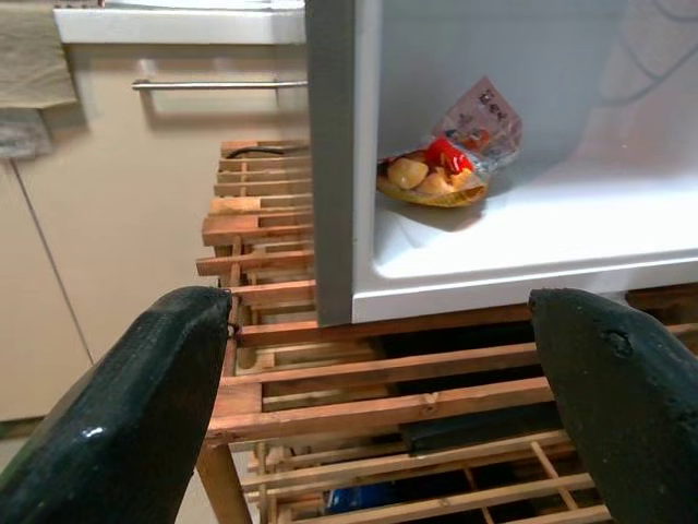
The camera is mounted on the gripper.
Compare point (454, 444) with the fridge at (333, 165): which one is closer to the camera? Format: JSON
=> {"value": "fridge at (333, 165)"}
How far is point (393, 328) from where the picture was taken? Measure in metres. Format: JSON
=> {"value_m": 0.311}
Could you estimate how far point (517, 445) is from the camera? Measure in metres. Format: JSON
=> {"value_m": 0.392}
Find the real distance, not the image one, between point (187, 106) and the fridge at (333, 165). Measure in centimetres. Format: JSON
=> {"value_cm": 45.9}
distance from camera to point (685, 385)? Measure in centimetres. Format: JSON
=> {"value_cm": 6.1}
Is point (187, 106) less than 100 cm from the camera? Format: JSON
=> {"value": true}
